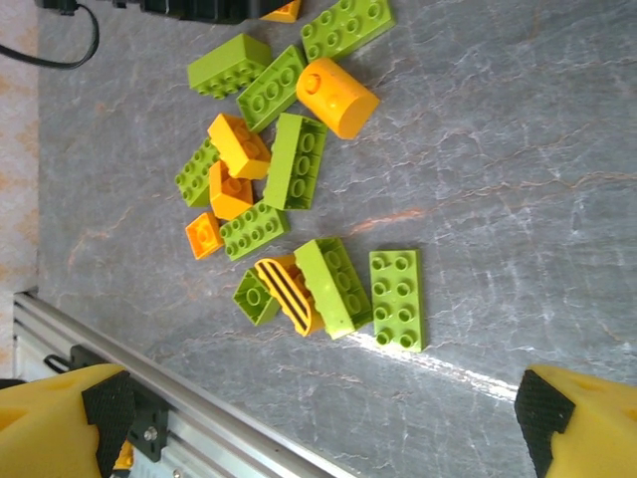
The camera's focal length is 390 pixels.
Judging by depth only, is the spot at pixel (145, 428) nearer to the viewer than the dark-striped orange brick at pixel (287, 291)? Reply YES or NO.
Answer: NO
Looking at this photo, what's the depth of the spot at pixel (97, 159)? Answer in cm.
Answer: 45.9
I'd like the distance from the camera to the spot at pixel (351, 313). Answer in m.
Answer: 0.249
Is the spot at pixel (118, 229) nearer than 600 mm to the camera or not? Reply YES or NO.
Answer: YES
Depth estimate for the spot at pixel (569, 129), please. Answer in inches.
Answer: 7.7
